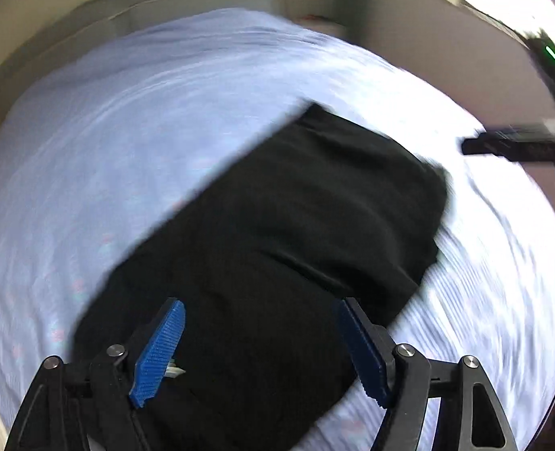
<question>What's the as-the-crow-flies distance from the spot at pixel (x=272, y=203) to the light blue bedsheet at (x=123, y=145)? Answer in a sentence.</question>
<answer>The Euclidean distance from the spot at pixel (x=272, y=203) to the light blue bedsheet at (x=123, y=145) measures 0.288 m.</answer>
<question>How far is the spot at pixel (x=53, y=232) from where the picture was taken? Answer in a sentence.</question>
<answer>The picture puts the spot at pixel (x=53, y=232) at a depth of 0.252 m.</answer>
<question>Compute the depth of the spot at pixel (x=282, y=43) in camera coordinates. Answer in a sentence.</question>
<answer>The estimated depth of the spot at pixel (x=282, y=43) from the camera is 0.678 m.</answer>
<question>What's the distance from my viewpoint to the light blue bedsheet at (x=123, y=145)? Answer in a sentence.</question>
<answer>As far as I can tell, the light blue bedsheet at (x=123, y=145) is 0.347 m from the camera.</answer>
